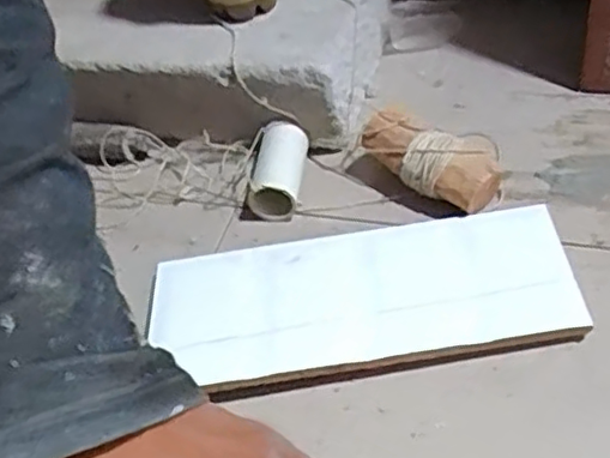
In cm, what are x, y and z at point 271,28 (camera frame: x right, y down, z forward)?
(-2.2, -14.0, 51.8)

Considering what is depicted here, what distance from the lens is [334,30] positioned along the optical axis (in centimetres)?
50.4

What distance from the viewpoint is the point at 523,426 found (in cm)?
37.5

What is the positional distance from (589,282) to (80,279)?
286 mm

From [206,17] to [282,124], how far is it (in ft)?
0.313

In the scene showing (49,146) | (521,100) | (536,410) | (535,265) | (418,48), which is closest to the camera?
(49,146)

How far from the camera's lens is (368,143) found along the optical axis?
1.612 ft

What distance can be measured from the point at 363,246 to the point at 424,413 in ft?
0.379

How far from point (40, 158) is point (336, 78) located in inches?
9.64

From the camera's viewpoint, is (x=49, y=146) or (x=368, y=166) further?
(x=368, y=166)

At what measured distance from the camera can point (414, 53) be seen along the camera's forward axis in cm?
58.5

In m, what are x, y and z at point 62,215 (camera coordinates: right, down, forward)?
(-0.092, -0.005, 0.297)

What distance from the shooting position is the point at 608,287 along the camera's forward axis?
416mm

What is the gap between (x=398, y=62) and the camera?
584 millimetres

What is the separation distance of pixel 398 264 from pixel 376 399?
3.42 inches

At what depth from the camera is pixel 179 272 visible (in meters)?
0.468

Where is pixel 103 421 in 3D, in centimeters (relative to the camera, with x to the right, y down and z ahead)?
(-6.9, 6.7, 26.6)

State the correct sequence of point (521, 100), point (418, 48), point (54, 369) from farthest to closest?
point (418, 48) > point (521, 100) > point (54, 369)

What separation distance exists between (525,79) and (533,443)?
11.60 inches

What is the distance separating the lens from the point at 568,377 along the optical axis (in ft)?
1.266

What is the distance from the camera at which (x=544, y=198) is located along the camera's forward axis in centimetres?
47.3

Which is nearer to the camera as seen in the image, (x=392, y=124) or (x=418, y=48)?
(x=392, y=124)

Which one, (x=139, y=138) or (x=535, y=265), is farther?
(x=139, y=138)
